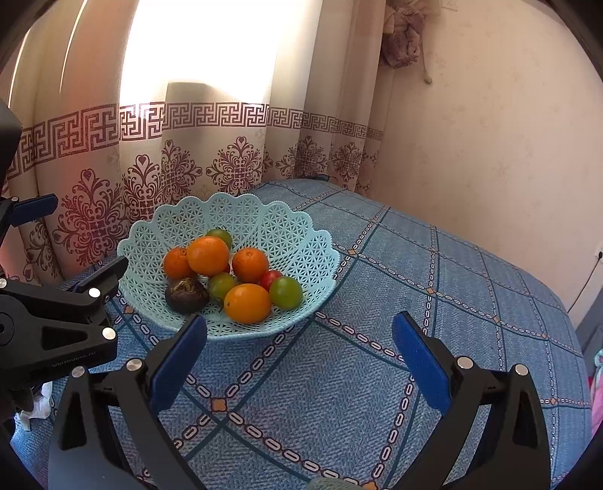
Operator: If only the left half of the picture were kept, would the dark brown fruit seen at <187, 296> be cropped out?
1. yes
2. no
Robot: 2
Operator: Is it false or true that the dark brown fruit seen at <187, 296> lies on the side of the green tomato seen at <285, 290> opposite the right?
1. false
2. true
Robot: 2
